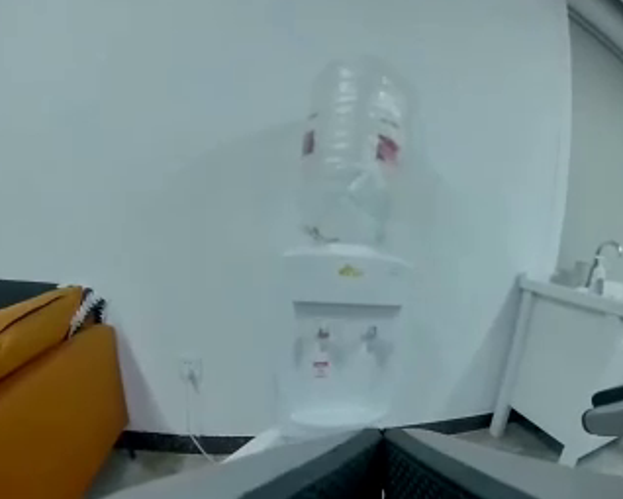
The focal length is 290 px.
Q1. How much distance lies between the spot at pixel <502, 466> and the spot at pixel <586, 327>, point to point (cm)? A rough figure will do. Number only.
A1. 117

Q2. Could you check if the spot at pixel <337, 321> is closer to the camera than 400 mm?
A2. No

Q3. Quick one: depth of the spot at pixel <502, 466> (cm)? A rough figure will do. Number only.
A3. 6

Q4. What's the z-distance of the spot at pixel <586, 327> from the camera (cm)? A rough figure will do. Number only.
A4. 75

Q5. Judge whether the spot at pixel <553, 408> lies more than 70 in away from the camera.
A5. No

